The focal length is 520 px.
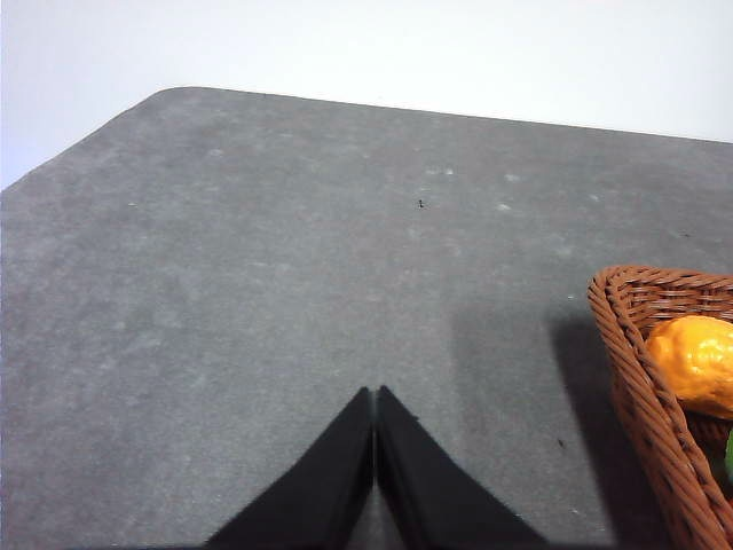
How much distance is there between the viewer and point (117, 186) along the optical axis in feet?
1.499

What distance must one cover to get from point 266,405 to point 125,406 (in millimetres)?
69

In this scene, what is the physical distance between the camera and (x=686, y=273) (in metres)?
0.292

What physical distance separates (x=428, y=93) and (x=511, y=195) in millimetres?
265

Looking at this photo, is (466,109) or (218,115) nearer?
(218,115)

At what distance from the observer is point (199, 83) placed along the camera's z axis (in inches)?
28.29

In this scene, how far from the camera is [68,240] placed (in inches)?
15.01

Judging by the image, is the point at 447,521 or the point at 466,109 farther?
the point at 466,109

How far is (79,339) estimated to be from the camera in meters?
0.298

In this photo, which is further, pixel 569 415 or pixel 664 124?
pixel 664 124

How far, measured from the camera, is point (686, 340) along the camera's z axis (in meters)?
0.254

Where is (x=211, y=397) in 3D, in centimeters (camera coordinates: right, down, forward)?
(-8.9, 6.4, 27.3)

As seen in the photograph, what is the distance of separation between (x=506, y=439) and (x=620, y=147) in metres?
0.536

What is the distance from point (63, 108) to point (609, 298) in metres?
0.787

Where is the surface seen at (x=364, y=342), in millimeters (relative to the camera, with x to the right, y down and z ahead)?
(-10, 42, 319)

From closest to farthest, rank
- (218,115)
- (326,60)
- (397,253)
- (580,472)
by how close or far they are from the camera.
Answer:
(580,472), (397,253), (218,115), (326,60)

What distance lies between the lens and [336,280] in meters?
0.371

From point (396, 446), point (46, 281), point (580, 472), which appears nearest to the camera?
point (396, 446)

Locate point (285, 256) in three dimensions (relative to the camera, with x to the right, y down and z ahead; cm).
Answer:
(-7.2, -1.4, 39.1)

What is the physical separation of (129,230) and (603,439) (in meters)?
0.352

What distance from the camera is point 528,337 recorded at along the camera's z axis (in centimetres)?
33.8

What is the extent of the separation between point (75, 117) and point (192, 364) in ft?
2.080

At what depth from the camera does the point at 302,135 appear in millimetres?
610
